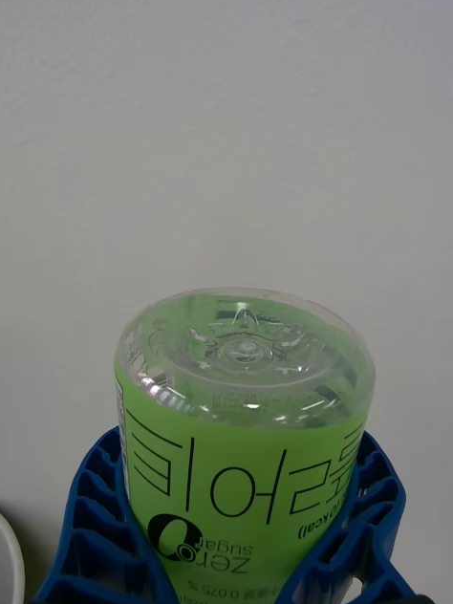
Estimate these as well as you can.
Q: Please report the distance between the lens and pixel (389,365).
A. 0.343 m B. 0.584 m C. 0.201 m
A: C
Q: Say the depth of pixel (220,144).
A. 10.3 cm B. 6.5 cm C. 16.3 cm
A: C
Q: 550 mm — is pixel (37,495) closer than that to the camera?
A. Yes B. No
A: A
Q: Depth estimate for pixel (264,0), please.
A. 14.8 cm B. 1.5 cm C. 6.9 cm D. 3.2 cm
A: A
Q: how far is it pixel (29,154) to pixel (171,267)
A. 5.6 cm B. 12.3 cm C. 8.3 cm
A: C
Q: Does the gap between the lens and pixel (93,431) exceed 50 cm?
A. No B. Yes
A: A
